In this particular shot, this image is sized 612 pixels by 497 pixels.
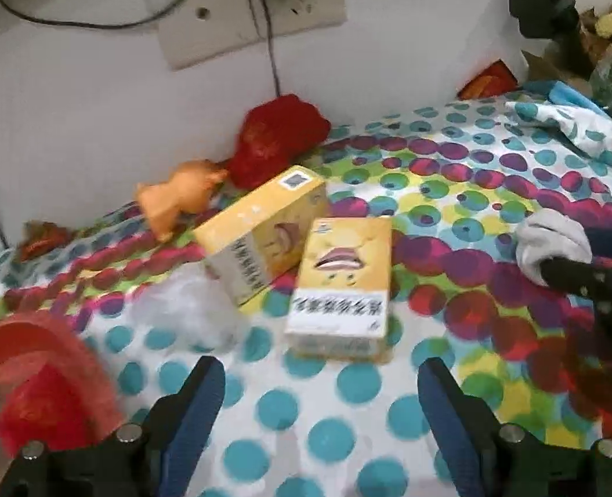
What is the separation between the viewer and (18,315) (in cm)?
21.3

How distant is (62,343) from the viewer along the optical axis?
18.7cm

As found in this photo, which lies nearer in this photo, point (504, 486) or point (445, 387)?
point (504, 486)

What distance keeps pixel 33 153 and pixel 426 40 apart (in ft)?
1.397

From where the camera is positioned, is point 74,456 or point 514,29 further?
point 514,29

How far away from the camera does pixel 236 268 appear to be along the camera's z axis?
0.209 m

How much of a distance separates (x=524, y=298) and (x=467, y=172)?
0.131 m

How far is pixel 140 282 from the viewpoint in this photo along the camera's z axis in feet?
0.865

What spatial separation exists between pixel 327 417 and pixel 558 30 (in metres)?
0.428

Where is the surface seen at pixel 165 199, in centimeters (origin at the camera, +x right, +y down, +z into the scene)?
(-11.4, -4.1, 27.2)

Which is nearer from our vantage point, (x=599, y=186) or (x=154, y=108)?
(x=599, y=186)

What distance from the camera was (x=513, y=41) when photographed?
1.079 ft

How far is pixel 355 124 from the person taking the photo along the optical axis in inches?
14.27

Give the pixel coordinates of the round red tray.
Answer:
[13, 364]

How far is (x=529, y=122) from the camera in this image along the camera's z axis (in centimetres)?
29.8

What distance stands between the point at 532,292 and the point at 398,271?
88 mm

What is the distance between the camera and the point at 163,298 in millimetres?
183

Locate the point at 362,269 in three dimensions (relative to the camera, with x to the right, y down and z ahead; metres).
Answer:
(0.030, 0.011, 0.189)
